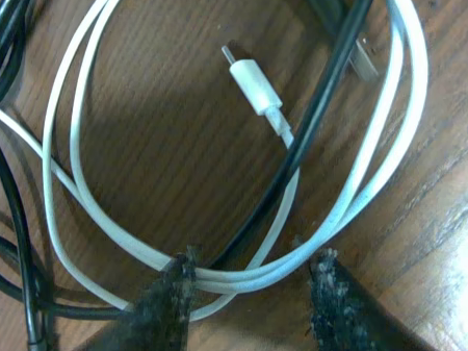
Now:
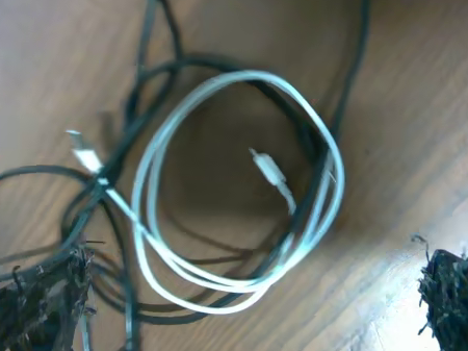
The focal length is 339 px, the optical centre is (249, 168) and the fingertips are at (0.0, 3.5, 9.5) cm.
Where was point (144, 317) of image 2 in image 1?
[56, 307]
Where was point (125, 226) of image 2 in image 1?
[26, 166]
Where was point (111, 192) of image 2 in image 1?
[0, 111]
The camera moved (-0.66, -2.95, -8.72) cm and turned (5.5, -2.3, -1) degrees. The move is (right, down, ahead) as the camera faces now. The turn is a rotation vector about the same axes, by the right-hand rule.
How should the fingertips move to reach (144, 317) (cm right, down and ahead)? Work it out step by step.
In image 1: (56, 307)
Lens distortion: small
Corrected for the turn = (56, 307) rotated by (-5.5, 2.3, 1) degrees = (63, 340)
Shift in x = 63 - 144 = -81 px
Pixels from centre = 63 - 249 = -186 px
Depth = (focal length * move right - pixels from centre * move ahead) / shift = (339 * (-0.66) - (-186) * (-8.72)) / (-81) = (-223.74 - 1621.92) / (-81) = -1845.66 / (-81) = 22.8 cm
Right of the camera = (x - centre x) * depth / focal length = (144 - 249) * 22.8 / 339 = -7.1 cm
Down from the camera = (y - centre y) * depth / focal length = (317 - 168) * 22.8 / 339 = 10.0 cm
Offset = (right, down, depth) - fingertips = (-7.1, 10.0, 22.8) - (0.0, 3.5, 9.5) = (-7.1, 6.5, 13.3) cm
Is that point where the fingertips would close? no
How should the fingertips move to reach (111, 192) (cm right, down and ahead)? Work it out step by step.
In image 1: (0, 111)
Lens distortion: small
Corrected for the turn = (0, 111) rotated by (-5.5, 2.3, 1) degrees = (24, 141)
Shift in x = 24 - 111 = -87 px
Pixels from centre = 24 - 249 = -225 px
Depth = (focal length * move right - pixels from centre * move ahead) / shift = (339 * (-0.66) - (-225) * (-8.72)) / (-87) = (-223.74 - 1962) / (-87) = -2185.74 / (-87) = 25.1 cm
Right of the camera = (x - centre x) * depth / focal length = (111 - 249) * 25.1 / 339 = -10.2 cm
Down from the camera = (y - centre y) * depth / focal length = (192 - 168) * 25.1 / 339 = 1.8 cm
Offset = (right, down, depth) - fingertips = (-10.2, 1.8, 25.1) - (0.0, 3.5, 9.5) = (-10.2, -1.7, 15.6) cm
Is that point where the fingertips would close? no
